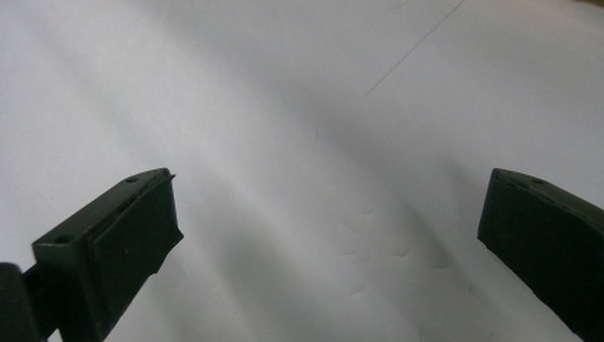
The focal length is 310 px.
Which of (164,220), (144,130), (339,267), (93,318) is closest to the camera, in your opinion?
(93,318)

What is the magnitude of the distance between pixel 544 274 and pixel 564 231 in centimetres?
1.2

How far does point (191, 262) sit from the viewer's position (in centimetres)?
11.3

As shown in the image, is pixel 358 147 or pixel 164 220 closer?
pixel 164 220

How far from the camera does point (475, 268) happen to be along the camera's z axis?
10.5 cm

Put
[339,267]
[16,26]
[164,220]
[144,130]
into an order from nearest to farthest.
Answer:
[164,220], [339,267], [144,130], [16,26]

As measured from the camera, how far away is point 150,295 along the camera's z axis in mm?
109

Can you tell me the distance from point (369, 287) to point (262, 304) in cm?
3.7

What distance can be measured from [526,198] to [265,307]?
84mm

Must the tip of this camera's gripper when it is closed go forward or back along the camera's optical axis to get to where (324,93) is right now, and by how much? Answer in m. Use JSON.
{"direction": "forward", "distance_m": 0.026}

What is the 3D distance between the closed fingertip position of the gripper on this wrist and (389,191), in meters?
0.03

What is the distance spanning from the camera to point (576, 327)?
0.07 metres

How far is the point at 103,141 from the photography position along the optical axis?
13.6 centimetres

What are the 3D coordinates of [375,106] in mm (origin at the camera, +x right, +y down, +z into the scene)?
(32, -28, 134)

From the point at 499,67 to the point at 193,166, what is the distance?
14.0cm

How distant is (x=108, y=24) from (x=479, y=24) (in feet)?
0.63

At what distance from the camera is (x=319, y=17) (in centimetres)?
15.7

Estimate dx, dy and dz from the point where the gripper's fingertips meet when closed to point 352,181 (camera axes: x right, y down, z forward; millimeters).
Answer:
(11, -2, 9)

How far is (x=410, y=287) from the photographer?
4.12 inches

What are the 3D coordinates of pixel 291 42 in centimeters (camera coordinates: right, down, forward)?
(-0.5, -6.3, 15.2)

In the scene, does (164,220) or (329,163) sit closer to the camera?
(164,220)

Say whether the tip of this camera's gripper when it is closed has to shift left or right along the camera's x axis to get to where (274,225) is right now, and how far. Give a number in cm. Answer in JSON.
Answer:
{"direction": "left", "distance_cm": 1.9}

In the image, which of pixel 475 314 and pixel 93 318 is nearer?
pixel 93 318

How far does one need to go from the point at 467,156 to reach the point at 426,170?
0.058 ft

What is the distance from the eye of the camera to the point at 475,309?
3.95 inches

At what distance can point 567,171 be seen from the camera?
0.380 feet

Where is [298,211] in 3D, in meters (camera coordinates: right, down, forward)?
(-0.001, 0.016, 0.118)
